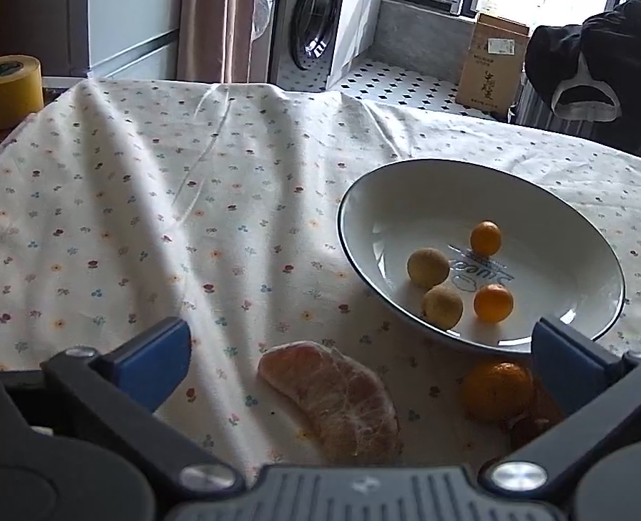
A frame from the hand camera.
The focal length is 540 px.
> Is distance camera to the spot at pixel 338,63 smaller than 3.5m? Answer yes or no.
yes
> What depth would a depth sensor at the camera report for the spot at pixel 441,225? Report lengths in meters. Round it.
0.41m
> Which is at a greater distance from the camera, the spot at pixel 463,81 or the spot at pixel 538,401?
the spot at pixel 463,81
> what is distance of the spot at pixel 340,363 to the camera
Report lengths in meters. Round it.
0.28m
